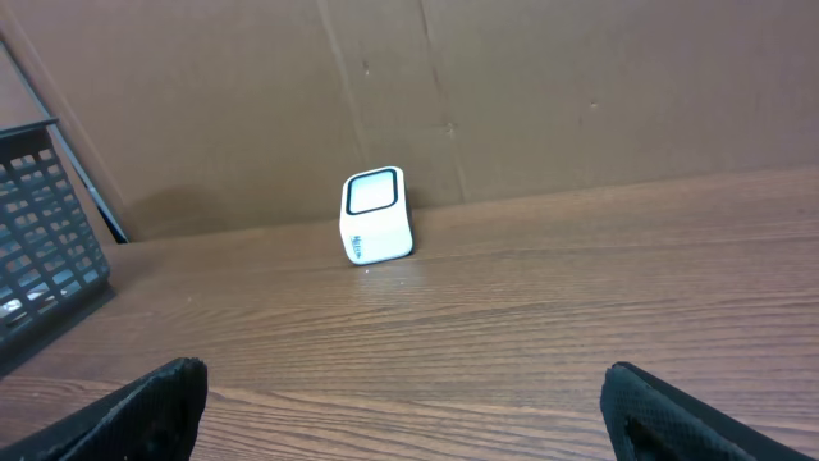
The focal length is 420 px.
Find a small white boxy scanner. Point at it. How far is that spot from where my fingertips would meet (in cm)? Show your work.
Where the fingertips would meet: pixel (404, 381), depth ≈ 9.5 cm
Small white boxy scanner: pixel (376, 215), depth ≈ 53.3 cm
Ahead = object depth - fingertip depth = 53.3 - 9.5 = 43.8 cm
Right of the fingertips ≈ -3.7 cm
Down from the fingertips ≈ -5.2 cm
Straight-line distance = sqrt(ahead^2 + right^2 + down^2) = sqrt(43.8^2 + (-3.7)^2 + (-5.2)^2) = 44.3 cm
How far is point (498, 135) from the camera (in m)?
0.59
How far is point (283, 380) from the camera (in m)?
0.39
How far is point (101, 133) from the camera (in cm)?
83.3
